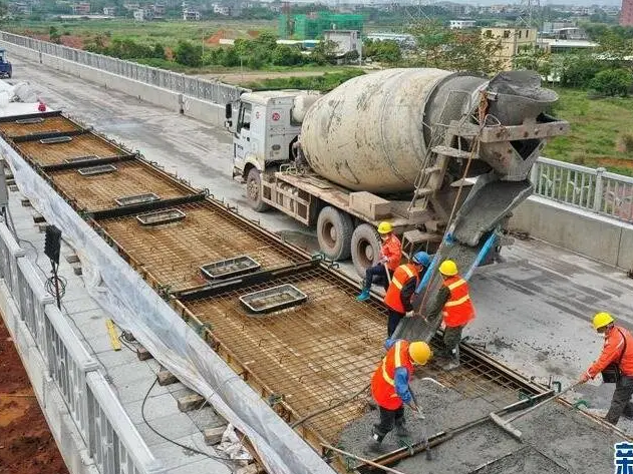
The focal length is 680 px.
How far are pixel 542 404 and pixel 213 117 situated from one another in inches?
796

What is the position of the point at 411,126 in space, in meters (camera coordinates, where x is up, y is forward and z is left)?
(1.68, 10.30, -1.45)

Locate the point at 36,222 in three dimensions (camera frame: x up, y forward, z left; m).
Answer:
(0.27, 12.79, 5.28)

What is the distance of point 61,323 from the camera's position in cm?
620

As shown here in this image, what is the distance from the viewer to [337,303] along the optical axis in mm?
9078

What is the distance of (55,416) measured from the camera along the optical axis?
677 cm

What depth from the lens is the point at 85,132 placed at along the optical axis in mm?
18961

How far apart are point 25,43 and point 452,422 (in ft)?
182

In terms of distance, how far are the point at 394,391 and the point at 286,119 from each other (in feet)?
29.7

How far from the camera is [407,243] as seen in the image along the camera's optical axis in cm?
1044

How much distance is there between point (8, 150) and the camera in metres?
14.1

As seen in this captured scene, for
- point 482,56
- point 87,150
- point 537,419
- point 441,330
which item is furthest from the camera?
point 482,56

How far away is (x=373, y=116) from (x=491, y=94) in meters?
2.31

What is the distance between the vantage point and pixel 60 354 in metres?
6.51

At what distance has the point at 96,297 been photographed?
9.18 metres

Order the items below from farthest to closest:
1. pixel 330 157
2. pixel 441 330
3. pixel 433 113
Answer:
pixel 330 157
pixel 433 113
pixel 441 330

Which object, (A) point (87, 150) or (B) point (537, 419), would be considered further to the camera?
(A) point (87, 150)

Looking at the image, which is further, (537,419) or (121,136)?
(121,136)

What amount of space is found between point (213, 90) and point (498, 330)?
60.0ft

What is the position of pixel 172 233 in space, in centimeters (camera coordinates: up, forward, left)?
(5, 1146, 244)

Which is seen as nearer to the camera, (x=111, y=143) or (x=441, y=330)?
(x=441, y=330)

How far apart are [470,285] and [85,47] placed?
2774 inches

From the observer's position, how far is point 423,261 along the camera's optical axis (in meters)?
8.48
